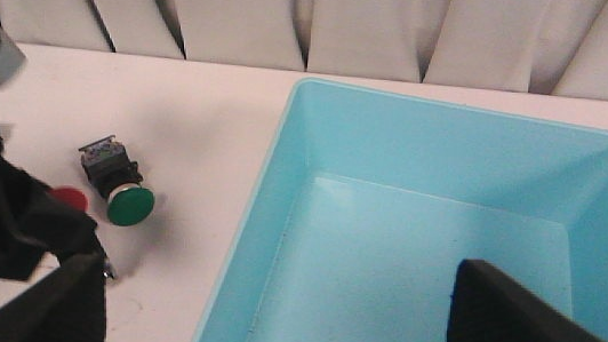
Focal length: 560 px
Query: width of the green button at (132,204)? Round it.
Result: 4 centimeters
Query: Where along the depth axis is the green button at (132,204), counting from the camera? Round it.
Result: 44 centimeters
